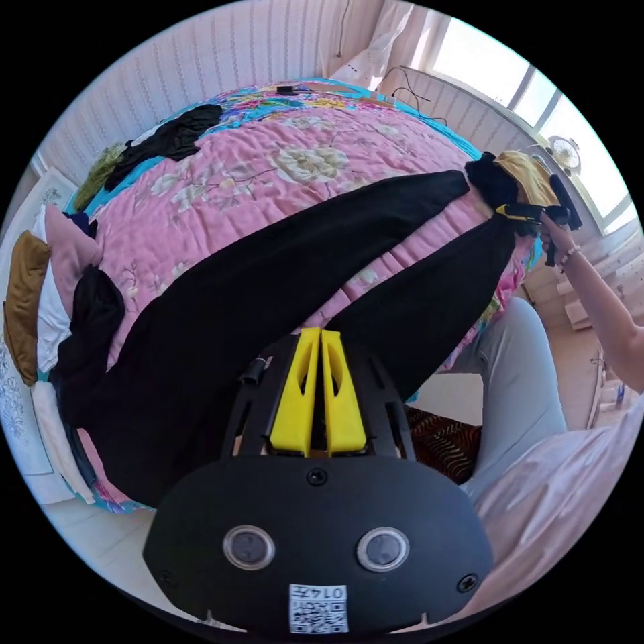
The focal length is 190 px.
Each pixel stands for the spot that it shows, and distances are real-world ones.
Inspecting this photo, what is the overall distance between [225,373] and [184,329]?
8.9 centimetres

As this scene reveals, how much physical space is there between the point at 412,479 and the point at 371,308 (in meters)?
0.233

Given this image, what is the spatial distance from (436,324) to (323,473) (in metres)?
0.292

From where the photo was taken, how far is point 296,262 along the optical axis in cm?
26.1

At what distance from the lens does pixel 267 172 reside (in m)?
0.330

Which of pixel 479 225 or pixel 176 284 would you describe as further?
pixel 479 225

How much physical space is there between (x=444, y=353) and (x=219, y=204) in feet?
1.654

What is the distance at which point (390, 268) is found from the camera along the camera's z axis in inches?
11.20

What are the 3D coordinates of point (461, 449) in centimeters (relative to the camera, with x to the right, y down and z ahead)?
(31.5, 27.4, 31.4)

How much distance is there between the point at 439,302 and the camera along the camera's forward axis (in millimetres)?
277

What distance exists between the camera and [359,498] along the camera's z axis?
1.61 inches

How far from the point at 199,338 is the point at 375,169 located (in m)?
0.502

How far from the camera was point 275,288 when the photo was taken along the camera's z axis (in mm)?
251

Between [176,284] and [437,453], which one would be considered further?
[437,453]

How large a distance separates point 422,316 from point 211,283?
319 mm

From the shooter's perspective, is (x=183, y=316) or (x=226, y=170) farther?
(x=226, y=170)

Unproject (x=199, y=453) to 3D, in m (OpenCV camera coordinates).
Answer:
(-0.173, 0.173, 0.195)

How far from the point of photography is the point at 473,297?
0.961 feet

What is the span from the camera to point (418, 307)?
0.883 ft

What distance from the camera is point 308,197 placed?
31.3 centimetres

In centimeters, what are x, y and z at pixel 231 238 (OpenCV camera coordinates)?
(-15.8, -15.5, 27.9)
